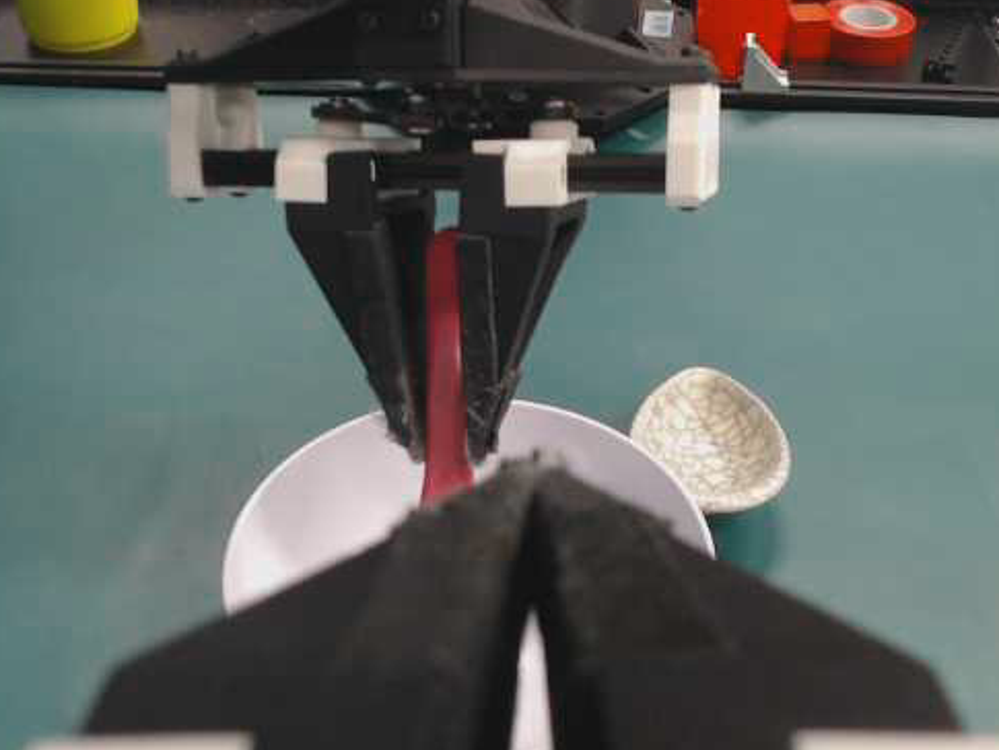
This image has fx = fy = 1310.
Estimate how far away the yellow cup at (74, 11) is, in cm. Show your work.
Physical size ≈ 7.0 cm
Edges: (19, 11), (136, 11)
Size in the image = 136 − 19 = 117 px
Distance from the camera = focal length × physical size ÷ size in the image = 1310 × 7.0 ÷ 117 = 78.4 cm
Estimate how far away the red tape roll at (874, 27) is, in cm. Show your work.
Physical size ≈ 5.4 cm
Edges: (831, 31), (915, 31)
Size in the image = 915 − 831 = 84 px
Distance from the camera = focal length × physical size ÷ size in the image = 1310 × 5.4 ÷ 84 = 84.2 cm
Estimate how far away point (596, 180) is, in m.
0.30
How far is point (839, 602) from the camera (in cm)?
49.4
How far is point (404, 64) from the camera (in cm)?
29.3
